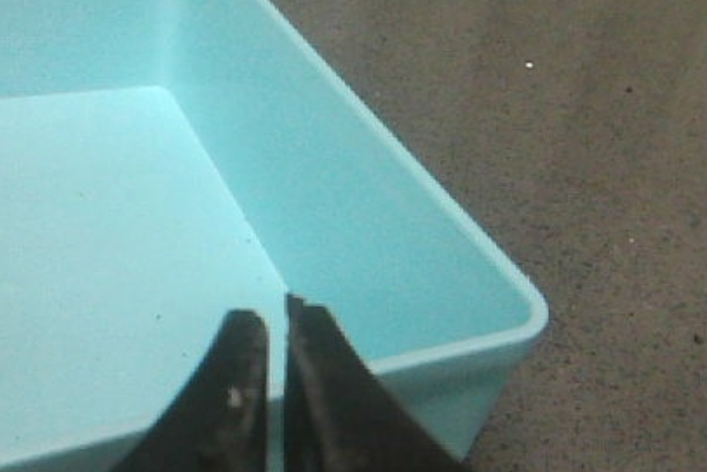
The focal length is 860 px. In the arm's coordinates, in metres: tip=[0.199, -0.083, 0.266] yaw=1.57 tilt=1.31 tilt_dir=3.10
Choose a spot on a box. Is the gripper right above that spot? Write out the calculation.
Box: at (28, 141)
Going straight down, the gripper lands: below the image
Error right in the image: about -0.092 m
Error up in the image: about 0.277 m
Image right, in the arm's axes = (cos(yaw), sin(yaw)) = (cos(1.57), sin(1.57)) = (0.001, 1.000)
Image up, in the arm's axes = (-sin(yaw), cos(yaw)) = (-1.000, 0.001)
Move = error right * image right + error up * image up = -0.092 * (0.001, 1.000) + 0.277 * (-1.000, 0.001) = (-0.277, -0.092) m
Goal = tip + move = (0.199, -0.083) + (-0.277, -0.092) = (-0.078, -0.175) m
Length of the move = sqrt((-0.277)^2 + (-0.092)^2) = 0.292 m
Lined up (within 0.02 m)? 0.292 >= 0.02, so no
